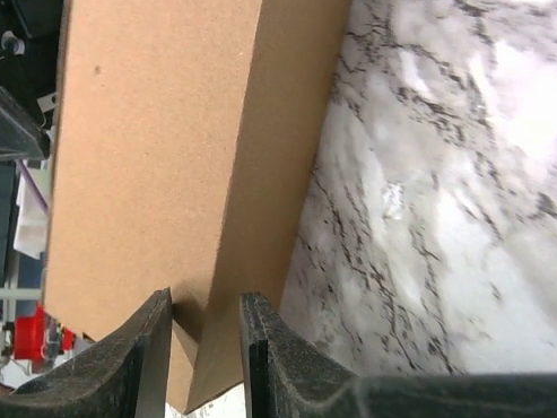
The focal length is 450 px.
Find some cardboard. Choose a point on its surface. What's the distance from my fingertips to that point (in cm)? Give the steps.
Where the fingertips would meet: at (207, 298), depth ≈ 14.9 cm
Cardboard: at (197, 83), depth ≈ 13.9 cm
Forward = object depth − fingertip depth = 13.9 − 14.9 = -1.0 cm
Right of the fingertips ≈ -0.3 cm
Down from the fingertips ≈ -6.9 cm
Straight-line distance = √(forward² + right² + down²) = √((-1.0)² + (-0.3)² + (-6.9)²) = 7.0 cm
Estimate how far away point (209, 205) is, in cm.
14.1
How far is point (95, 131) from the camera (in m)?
0.17
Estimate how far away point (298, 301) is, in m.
0.17
